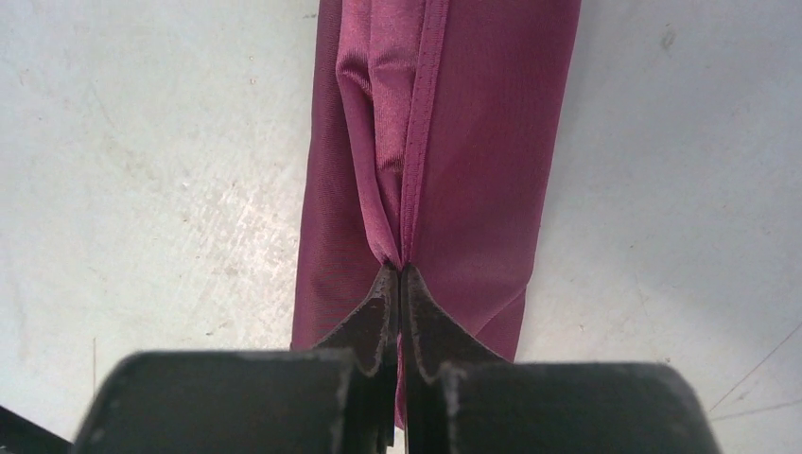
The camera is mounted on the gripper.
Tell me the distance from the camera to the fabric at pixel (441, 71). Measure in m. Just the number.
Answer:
0.135
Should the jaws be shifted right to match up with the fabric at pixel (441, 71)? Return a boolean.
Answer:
true
